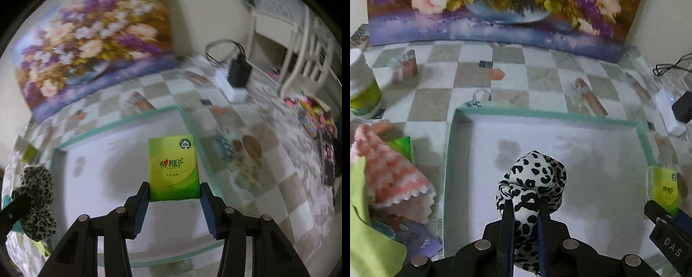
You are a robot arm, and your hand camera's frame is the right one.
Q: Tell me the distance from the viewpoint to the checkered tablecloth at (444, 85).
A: 30.2 cm
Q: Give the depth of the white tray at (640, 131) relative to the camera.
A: 29.7 cm
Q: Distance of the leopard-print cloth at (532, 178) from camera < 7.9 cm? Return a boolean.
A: false
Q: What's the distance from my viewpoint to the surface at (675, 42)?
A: 44.6 cm
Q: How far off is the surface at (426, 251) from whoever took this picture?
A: 17.0 cm
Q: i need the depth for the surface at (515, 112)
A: 26.5 cm
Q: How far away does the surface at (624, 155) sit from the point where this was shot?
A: 29.0 cm
